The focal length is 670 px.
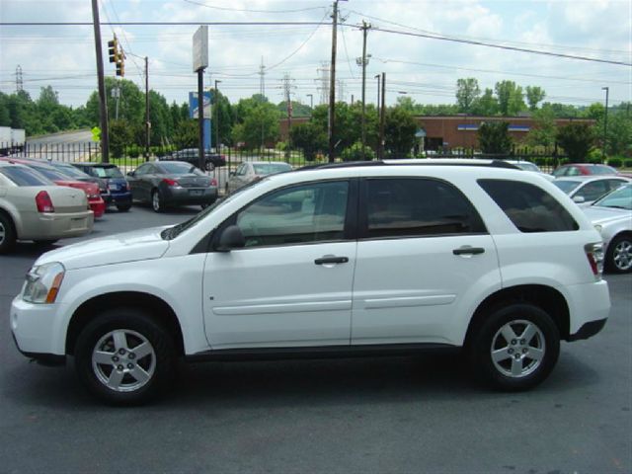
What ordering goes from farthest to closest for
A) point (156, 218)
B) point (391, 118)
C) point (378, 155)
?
point (391, 118), point (378, 155), point (156, 218)

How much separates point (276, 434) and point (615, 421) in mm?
2392

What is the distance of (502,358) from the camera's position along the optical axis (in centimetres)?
517

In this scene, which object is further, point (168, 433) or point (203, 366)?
point (203, 366)

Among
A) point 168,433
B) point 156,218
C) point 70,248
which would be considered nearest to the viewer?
point 168,433

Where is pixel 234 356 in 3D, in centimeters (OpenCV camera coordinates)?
(-59, 87, 485)

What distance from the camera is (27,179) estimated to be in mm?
12227

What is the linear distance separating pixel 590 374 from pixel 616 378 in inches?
8.3

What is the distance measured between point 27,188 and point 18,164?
4.34 ft

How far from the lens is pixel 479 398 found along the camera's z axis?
514 centimetres

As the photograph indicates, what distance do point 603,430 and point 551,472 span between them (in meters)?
0.86

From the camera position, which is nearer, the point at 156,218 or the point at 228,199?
the point at 228,199

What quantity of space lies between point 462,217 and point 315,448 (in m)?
2.08

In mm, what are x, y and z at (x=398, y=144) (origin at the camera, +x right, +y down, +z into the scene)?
(8289, -9282, 67375)

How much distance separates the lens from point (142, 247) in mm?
4863

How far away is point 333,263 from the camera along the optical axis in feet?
15.9

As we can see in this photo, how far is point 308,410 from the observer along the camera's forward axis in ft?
16.0

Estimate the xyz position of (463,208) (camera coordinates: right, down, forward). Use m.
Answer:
(1.14, -0.22, 5.17)

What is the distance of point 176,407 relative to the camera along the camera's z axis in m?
4.93

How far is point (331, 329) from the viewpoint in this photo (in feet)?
16.1

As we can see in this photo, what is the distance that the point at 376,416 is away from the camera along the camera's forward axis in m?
4.77

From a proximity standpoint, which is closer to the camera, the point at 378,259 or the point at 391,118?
the point at 378,259

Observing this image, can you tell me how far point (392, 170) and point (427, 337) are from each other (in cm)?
131
